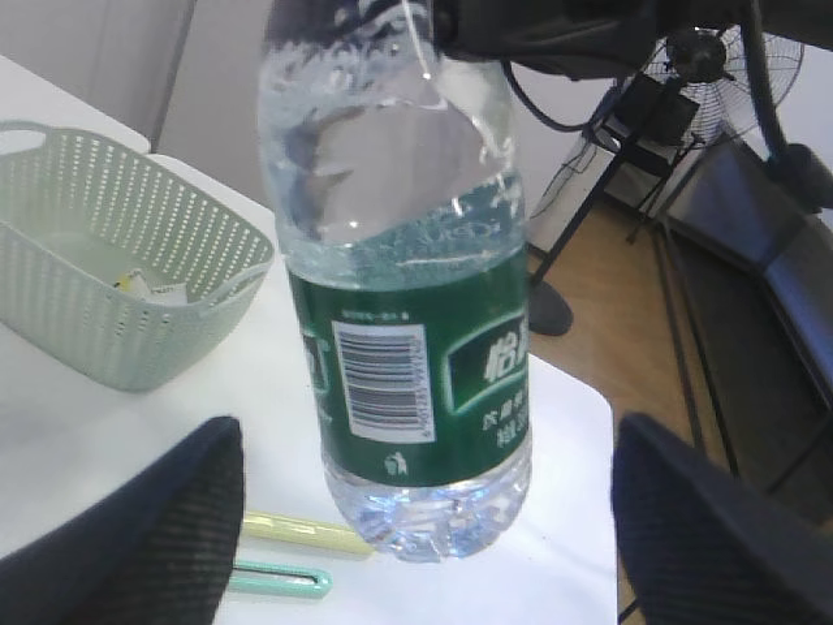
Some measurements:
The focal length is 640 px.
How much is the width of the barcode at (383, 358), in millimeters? 23 mm
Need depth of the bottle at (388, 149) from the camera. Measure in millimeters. 150 mm
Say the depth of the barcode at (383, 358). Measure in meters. 0.161 m
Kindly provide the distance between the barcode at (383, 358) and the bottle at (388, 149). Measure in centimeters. 5.1 cm
